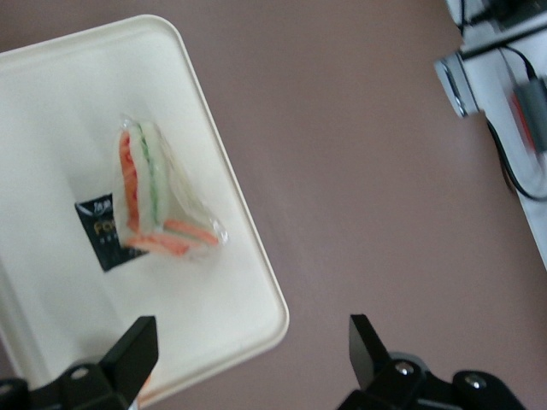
(1) What distance is the tray located at column 50, row 112 from the camera at? (in centimeters)
Solution: 33.3 centimetres
(2) How big is the depth gap between the point at column 499, row 14 and the point at column 8, row 182? (in centimeters)
Solution: 7.4 centimetres
(3) How far away does the point at column 131, row 218 sit from the point where this was shot? (in centimeters)
Solution: 28.2 centimetres
(4) So how far away from us is the point at column 432, row 282 in this picture? (in centimeters)
Solution: 40.2 centimetres
(5) Depth of the point at column 475, row 297 from the viewer? (in centimeters)
Solution: 41.1 centimetres
(6) How long would a straight line from the point at column 356, row 35 to the tray located at column 50, row 112 be? (in centimeters)
Solution: 34.9 centimetres
